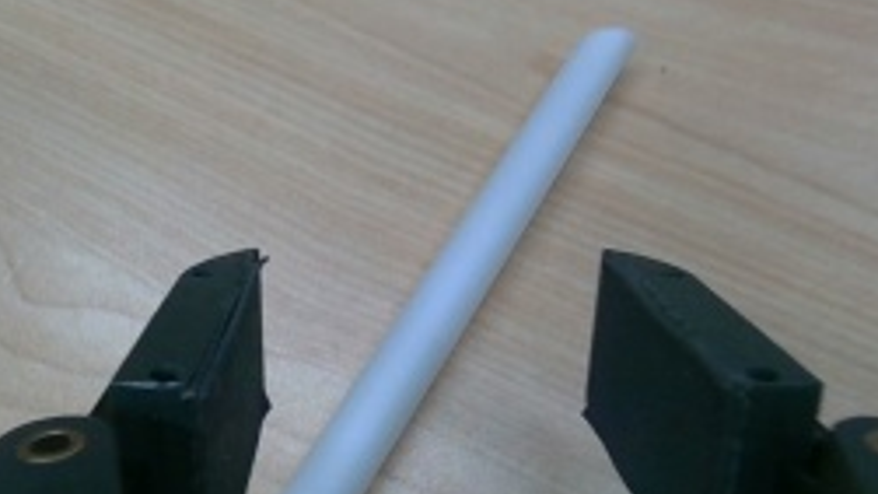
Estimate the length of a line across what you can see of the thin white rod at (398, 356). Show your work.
Actual span ≈ 1.1 cm
Opposite edges: (381, 345), (431, 378)
Span in the image = √((431 − 381)² + (378 − 345)²) = 60 px
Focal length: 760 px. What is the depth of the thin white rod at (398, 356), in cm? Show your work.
Distance from the camera = focal length × actual span ÷ span in the image = 760 × 1.1 ÷ 60 = 13.9 cm
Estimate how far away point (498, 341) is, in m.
0.148
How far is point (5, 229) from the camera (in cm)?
17.1
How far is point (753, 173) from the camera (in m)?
0.161
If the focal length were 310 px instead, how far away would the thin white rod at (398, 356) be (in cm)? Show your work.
Distance from the camera = focal length × actual span ÷ span in the image = 310 × 1.1 ÷ 60 = 5.7 cm
